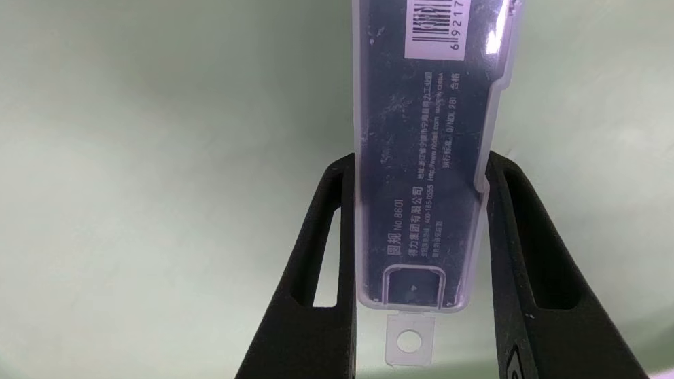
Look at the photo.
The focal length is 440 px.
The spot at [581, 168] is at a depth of 14.3 cm.
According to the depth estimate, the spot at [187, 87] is 15.5 cm from the camera.
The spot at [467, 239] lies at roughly 11.7 cm from the camera.
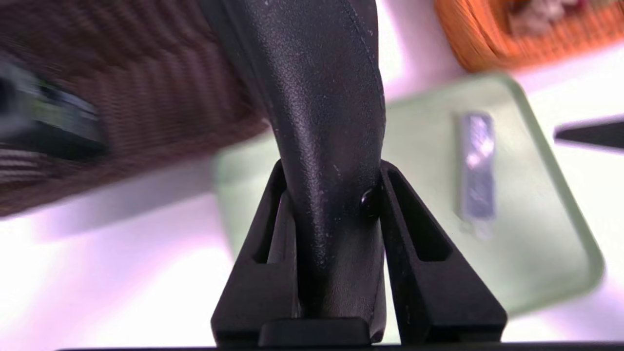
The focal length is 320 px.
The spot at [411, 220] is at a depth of 10.6 cm.
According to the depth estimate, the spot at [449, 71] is 40.1 cm from the camera.
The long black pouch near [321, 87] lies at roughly 9.2 cm from the camera.
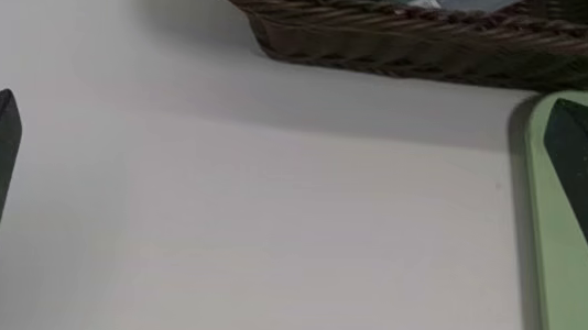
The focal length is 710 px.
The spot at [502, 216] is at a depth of 43.2 cm.
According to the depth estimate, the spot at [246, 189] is 42.1 cm from the camera.
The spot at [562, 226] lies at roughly 43.1 cm from the camera.
